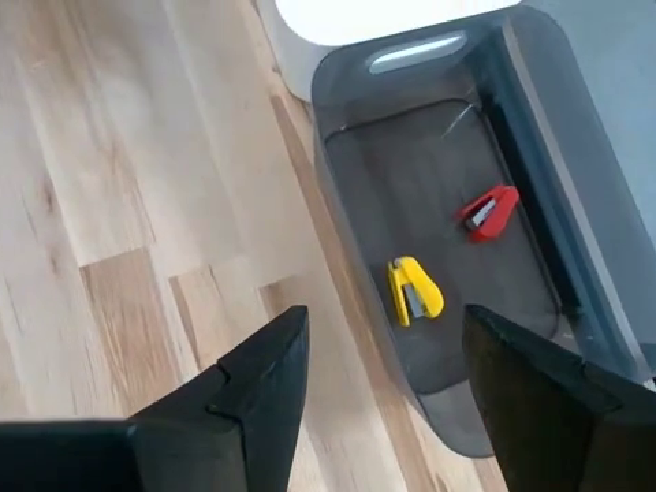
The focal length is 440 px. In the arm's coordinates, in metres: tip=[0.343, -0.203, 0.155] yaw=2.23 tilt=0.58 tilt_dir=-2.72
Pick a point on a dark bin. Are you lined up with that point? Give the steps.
Dark bin: at (479, 246)
Going straight down, the gripper lands at: (327, 329)
Error right in the picture ≈ 0.098 m
Error up in the picture ≈ 0.053 m
Picture right, in the arm's axes = (cos(yaw), sin(yaw)) = (cos(2.23), sin(2.23)) = (-0.612, 0.790)
Picture up, in the arm's axes = (-sin(yaw), cos(yaw)) = (-0.790, -0.612)
Move = error right · picture right + error up · picture up = 0.098 · (-0.612, 0.790) + 0.053 · (-0.790, -0.612) = (-0.102, 0.045) m
Goal = tip + move = (0.343, -0.203) + (-0.102, 0.045) = (0.241, -0.158) m
Length of the move = √((-0.102)² + 0.045²) = 0.111 m
Lined up (within 0.02 m)? 0.111 ≥ 0.02, so no
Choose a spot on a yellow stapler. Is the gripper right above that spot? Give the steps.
Yellow stapler: at (413, 290)
Going straight down, the gripper lands at: (327, 329)
Error right in the picture ≈ 0.048 m
Error up in the picture ≈ 0.022 m
Picture right, in the arm's axes = (cos(yaw), sin(yaw)) = (cos(2.23), sin(2.23)) = (-0.612, 0.790)
Picture up, in the arm's axes = (-sin(yaw), cos(yaw)) = (-0.790, -0.612)
Move = error right · picture right + error up · picture up = 0.048 · (-0.612, 0.790) + 0.022 · (-0.790, -0.612) = (-0.047, 0.024) m
Goal = tip + move = (0.343, -0.203) + (-0.047, 0.024) = (0.296, -0.179) m
Length of the move = √((-0.047)² + 0.024²) = 0.053 m
Lined up (within 0.02 m)? 0.053 ≥ 0.02, so no
